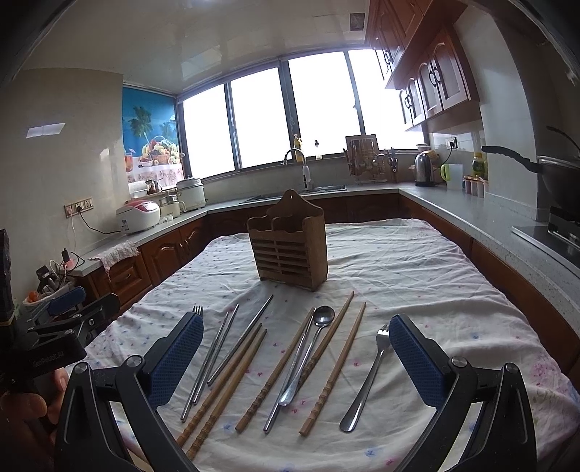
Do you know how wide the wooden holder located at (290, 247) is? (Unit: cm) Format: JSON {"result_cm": 16.1}
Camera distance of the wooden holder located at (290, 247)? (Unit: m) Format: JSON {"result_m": 0.413}
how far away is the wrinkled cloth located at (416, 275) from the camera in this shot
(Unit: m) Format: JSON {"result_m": 0.395}
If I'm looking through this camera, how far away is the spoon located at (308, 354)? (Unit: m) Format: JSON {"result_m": 0.264}
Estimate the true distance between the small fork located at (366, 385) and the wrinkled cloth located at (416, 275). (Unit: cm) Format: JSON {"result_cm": 27.1}
